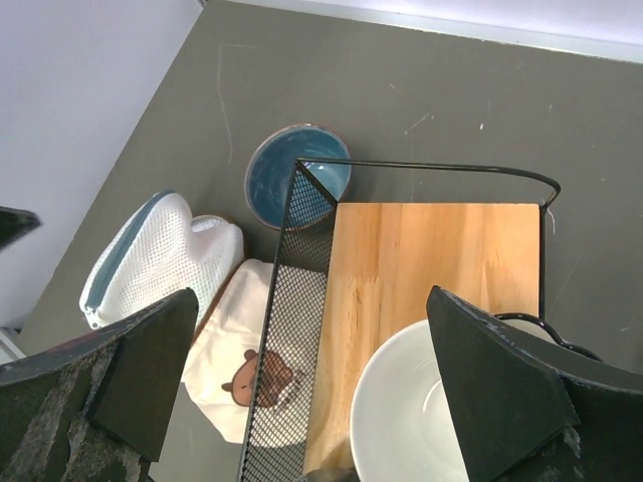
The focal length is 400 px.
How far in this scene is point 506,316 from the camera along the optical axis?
0.222 m

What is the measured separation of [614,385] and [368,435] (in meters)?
0.166

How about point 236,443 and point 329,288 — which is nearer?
point 329,288

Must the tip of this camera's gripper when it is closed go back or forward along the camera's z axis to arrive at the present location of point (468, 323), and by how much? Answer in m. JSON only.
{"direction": "back", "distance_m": 0.037}

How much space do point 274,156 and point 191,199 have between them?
0.175 m

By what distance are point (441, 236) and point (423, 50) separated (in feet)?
1.189

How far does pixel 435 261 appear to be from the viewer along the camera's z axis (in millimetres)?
288

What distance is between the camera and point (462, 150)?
47.9 centimetres

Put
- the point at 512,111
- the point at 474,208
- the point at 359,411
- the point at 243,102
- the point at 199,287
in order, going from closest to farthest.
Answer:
the point at 359,411 → the point at 474,208 → the point at 199,287 → the point at 512,111 → the point at 243,102

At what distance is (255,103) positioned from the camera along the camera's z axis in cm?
61.6

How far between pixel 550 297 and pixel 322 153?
31.0 cm

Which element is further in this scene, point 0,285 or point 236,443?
point 0,285

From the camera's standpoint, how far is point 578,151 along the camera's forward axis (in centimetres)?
43.3

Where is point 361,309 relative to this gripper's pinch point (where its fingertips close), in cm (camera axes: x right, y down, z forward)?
(3.4, 2.9, 14.9)

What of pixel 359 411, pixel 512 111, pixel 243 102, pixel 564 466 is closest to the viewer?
pixel 564 466

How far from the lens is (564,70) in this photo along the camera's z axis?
1.519 ft

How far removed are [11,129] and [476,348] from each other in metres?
0.734

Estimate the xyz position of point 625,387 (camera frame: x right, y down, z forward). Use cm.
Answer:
(5.0, 2.3, 6.3)

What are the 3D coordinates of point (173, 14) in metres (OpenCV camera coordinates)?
(-0.272, -0.422, 0.715)

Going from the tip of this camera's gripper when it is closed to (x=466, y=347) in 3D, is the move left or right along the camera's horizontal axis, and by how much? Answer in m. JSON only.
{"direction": "right", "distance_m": 0.046}

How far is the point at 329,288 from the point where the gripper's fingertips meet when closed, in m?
0.164

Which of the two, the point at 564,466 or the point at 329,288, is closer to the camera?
the point at 564,466

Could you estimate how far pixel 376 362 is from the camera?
0.707ft

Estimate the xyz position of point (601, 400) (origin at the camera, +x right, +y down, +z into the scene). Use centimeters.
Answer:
(4.3, 2.4, 6.0)

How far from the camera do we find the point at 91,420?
0.080m

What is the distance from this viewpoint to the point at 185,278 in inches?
15.44

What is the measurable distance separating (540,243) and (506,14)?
1.219 ft
